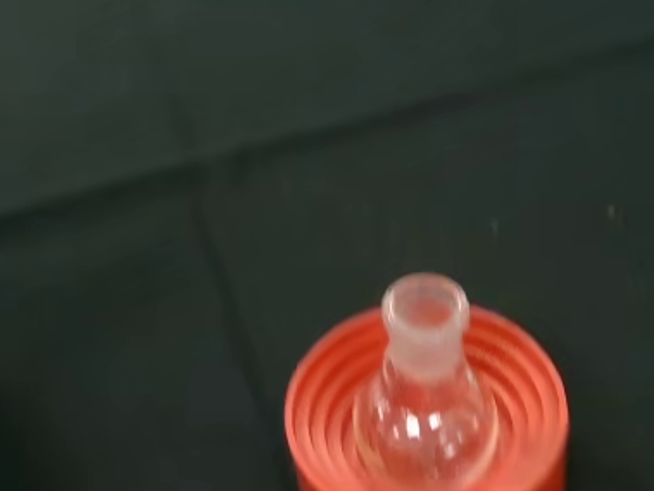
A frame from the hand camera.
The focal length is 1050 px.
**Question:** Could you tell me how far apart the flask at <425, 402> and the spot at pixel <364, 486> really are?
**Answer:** 0.034 m

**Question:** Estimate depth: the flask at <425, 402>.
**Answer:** 0.337 m

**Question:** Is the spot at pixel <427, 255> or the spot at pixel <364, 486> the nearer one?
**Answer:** the spot at pixel <364, 486>

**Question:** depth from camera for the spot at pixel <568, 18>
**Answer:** 0.608 m

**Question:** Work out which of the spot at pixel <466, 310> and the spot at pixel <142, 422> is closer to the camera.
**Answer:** the spot at pixel <466, 310>

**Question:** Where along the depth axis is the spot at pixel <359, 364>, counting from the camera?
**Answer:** 0.374 m

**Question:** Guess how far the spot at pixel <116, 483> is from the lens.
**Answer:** 0.405 m

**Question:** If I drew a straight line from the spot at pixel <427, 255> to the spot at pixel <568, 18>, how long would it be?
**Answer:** 0.207 m

